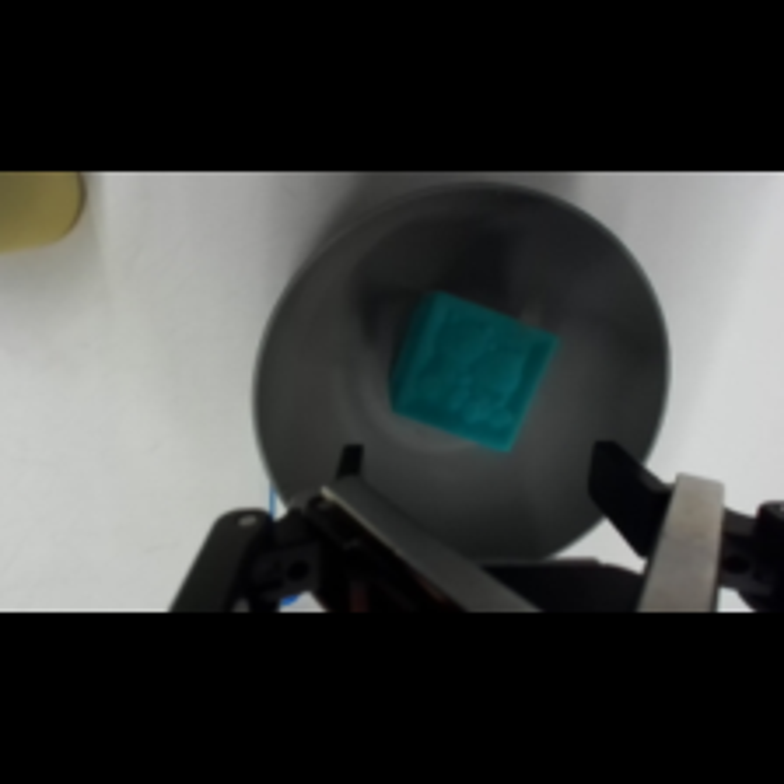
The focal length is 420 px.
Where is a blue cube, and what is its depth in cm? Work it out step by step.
Position in the image: (463, 369)
Endpoints: (446, 429), (493, 312)
Span in the image = sqrt((493 - 446)^2 + (429 - 312)^2) = 126 px
True span ≈ 5.6 cm
Distance from the camera = focal length * true span / span in the image = 420 * 5.6 / 126 = 18.7 cm
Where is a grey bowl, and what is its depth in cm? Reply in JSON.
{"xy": [334, 337], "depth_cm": 21.8}
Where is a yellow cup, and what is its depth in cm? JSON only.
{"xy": [36, 208], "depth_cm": 16.4}
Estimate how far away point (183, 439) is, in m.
0.23
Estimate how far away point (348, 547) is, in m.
0.10
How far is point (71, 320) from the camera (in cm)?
21.1
